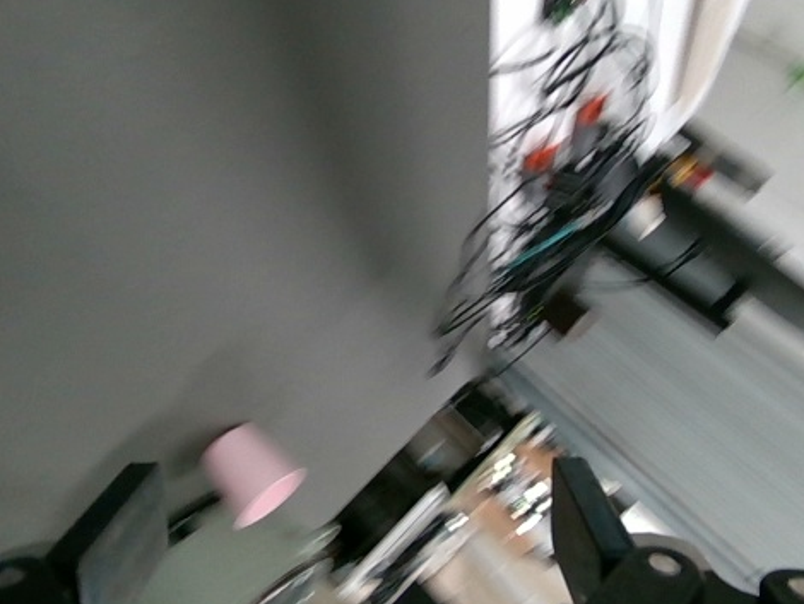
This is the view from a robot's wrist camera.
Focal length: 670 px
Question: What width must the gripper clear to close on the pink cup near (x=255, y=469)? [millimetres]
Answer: 101mm

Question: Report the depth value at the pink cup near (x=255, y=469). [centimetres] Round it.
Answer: 70cm

